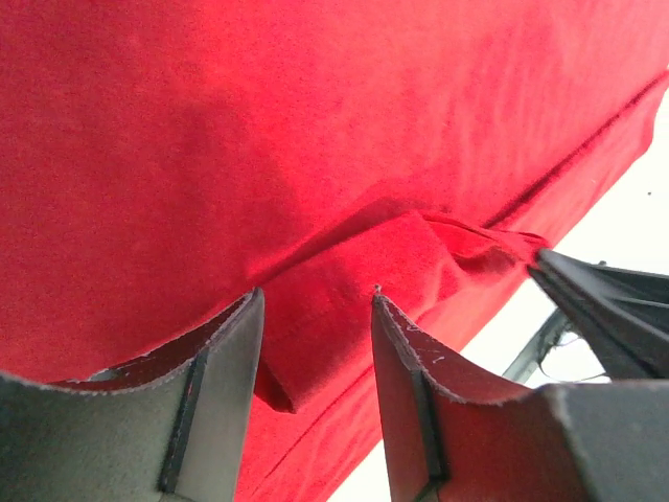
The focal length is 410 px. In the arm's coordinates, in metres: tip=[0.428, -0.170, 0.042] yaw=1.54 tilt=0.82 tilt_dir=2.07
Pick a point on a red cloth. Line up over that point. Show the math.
Red cloth: at (203, 151)
Where the gripper would land: (286, 281)
Offset right in the picture ≈ -0.024 m
Offset up in the picture ≈ 0.055 m
Picture right, in the arm's axes = (cos(yaw), sin(yaw)) = (cos(1.54), sin(1.54)) = (0.031, 1.000)
Picture up, in the arm's axes = (-sin(yaw), cos(yaw)) = (-1.000, 0.031)
Move = offset right · picture right + offset up · picture up = -0.024 · (0.031, 1.000) + 0.055 · (-1.000, 0.031) = (-0.056, -0.022) m
Goal = tip + move = (0.428, -0.170) + (-0.056, -0.022) = (0.372, -0.192) m
Distance to move = √((-0.056)² + (-0.022)²) = 0.060 m
Lined up to begin with (within 0.02 m)? 0.060 ≥ 0.02, so no
